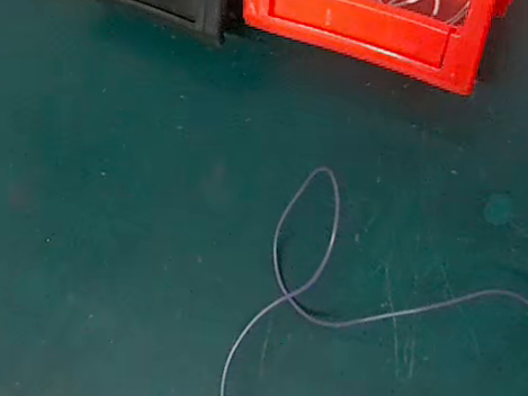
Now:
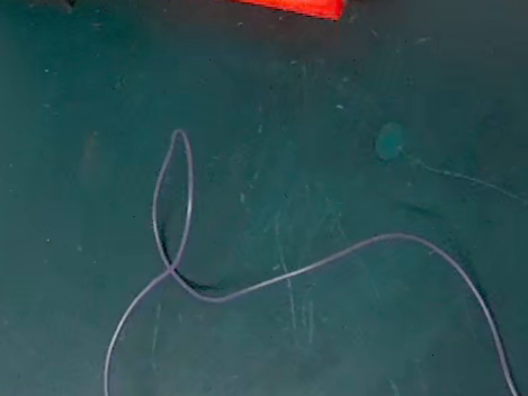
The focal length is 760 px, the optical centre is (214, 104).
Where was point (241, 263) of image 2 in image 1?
[351, 296]
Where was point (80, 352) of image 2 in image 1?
[192, 353]
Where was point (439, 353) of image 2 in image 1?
out of view
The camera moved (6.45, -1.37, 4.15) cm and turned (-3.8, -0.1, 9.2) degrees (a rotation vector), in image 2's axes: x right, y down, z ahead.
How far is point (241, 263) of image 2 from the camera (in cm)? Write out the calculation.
Same point in image 1: (351, 296)
Lens distortion: small, but non-square pixels can throw off triangulation
Depth ≈ 32.2 cm
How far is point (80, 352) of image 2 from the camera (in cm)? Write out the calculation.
Same point in image 1: (192, 353)
Lens distortion: small, but non-square pixels can throw off triangulation
Depth ≈ 33.2 cm
